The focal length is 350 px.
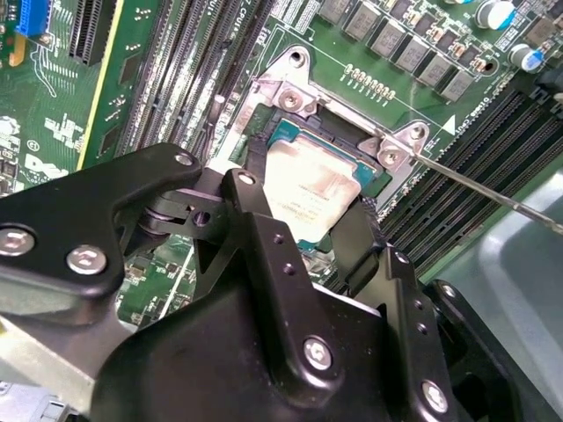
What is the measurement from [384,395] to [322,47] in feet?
0.358

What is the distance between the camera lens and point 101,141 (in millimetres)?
124

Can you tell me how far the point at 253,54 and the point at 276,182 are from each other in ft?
0.160

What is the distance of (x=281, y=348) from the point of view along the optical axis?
0.061 m

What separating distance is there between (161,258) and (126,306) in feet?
0.168

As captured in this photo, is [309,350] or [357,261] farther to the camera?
[357,261]

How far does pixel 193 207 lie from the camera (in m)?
0.102

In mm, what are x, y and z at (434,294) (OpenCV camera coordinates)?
(49, 27, 110)

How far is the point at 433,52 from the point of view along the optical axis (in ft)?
0.385

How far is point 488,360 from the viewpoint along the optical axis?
0.092 metres

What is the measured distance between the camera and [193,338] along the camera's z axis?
61 millimetres

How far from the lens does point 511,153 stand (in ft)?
0.460

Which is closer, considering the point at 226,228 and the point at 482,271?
the point at 226,228

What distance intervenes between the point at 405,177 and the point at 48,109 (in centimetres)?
15.1

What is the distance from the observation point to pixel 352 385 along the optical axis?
0.069 meters

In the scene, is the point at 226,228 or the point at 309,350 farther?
the point at 226,228

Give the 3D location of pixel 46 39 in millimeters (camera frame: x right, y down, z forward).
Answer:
(-85, -62, 126)
